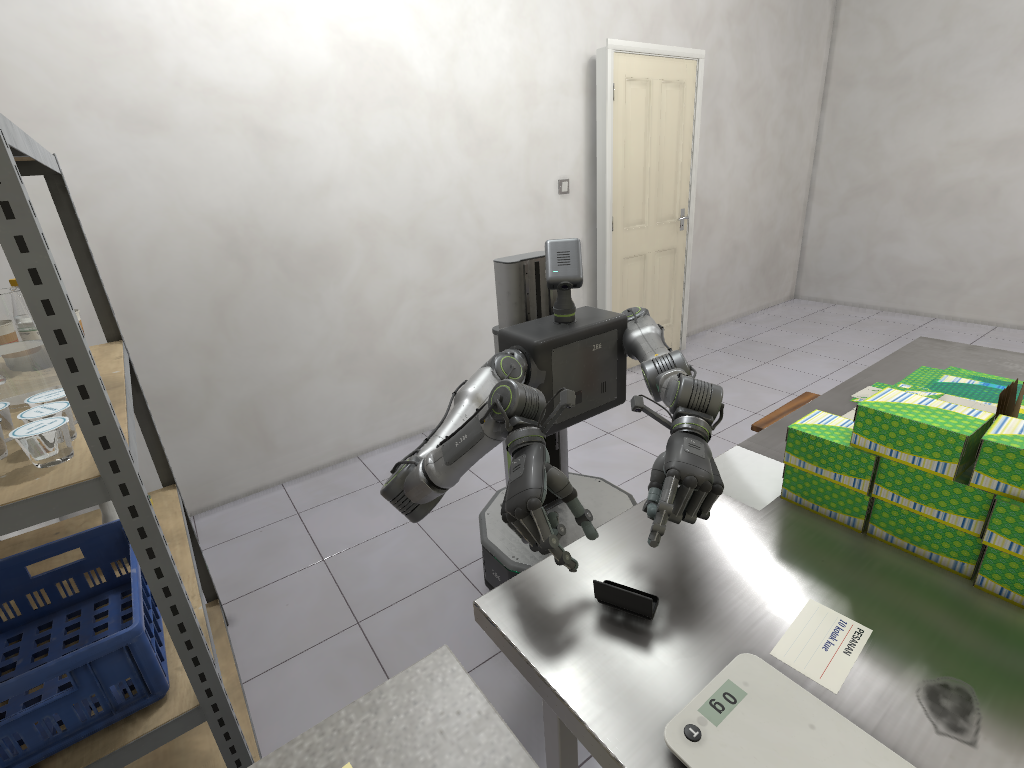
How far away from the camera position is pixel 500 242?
9.844 ft

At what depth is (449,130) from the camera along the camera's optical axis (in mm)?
2634

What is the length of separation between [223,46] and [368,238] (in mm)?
906

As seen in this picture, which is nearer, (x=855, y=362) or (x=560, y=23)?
(x=560, y=23)

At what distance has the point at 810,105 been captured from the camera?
4542 millimetres

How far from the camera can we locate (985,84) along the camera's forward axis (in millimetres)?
3773

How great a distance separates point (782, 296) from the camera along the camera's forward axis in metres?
5.168

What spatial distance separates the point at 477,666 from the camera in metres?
1.559

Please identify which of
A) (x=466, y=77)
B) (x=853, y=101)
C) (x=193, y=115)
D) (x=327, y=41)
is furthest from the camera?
(x=853, y=101)

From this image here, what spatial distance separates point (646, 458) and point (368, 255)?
1739mm

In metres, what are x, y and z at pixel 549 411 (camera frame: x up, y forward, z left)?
(-0.077, 1.428, -0.105)

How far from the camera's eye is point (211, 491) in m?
2.417

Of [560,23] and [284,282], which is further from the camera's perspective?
[560,23]

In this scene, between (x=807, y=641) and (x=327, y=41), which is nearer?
(x=807, y=641)

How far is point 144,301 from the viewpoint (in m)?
2.068

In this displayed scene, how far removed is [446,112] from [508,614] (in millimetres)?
2557

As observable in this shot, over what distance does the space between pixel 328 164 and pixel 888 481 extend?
94.49 inches

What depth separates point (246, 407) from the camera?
2.409 m

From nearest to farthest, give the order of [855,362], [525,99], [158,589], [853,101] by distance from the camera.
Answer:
1. [158,589]
2. [525,99]
3. [855,362]
4. [853,101]

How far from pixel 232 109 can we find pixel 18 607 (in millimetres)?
1878

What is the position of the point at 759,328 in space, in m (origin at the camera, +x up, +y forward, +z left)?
(0.485, 4.458, -2.162)

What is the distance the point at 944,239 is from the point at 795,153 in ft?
4.596

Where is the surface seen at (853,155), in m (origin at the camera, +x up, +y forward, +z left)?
(2.038, 4.553, -3.046)
